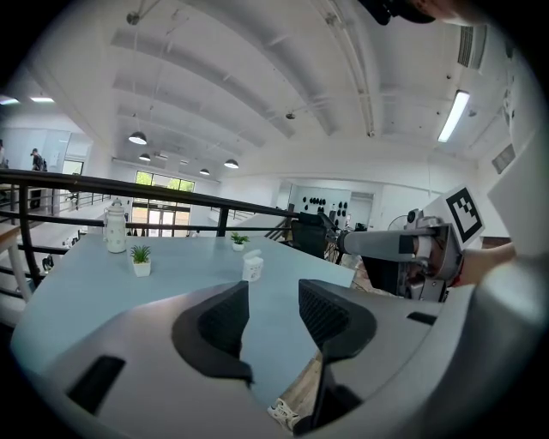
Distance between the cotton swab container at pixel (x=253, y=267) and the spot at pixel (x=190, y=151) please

6.98 m

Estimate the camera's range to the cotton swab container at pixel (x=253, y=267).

0.42 m

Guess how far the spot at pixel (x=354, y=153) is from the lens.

3.06 m

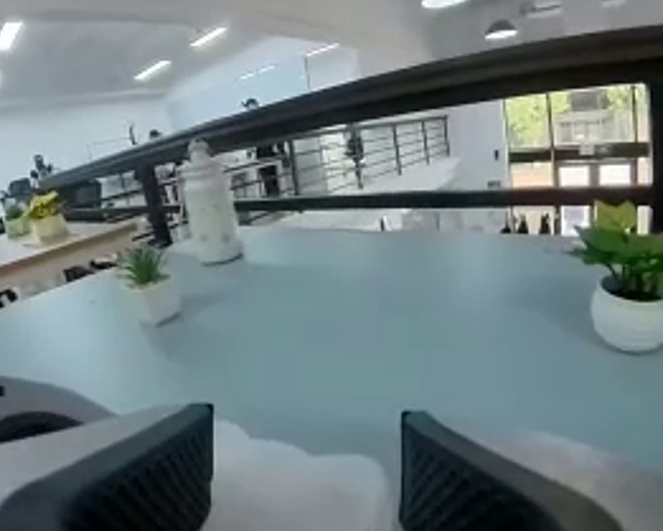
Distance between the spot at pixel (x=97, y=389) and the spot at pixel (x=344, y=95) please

0.65 m

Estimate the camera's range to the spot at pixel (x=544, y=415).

0.21 m

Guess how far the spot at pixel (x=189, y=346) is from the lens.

0.35 m

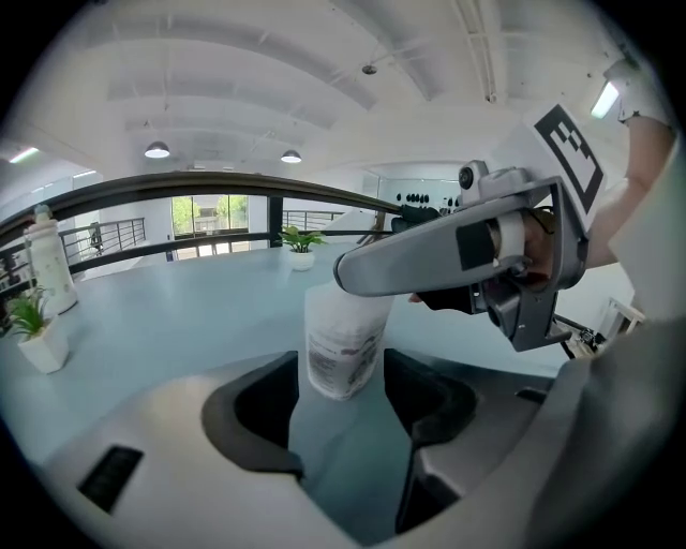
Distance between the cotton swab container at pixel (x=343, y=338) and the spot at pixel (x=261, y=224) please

6.63 m

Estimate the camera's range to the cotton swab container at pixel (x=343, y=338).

0.08 m

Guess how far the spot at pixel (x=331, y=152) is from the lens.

3.95 m

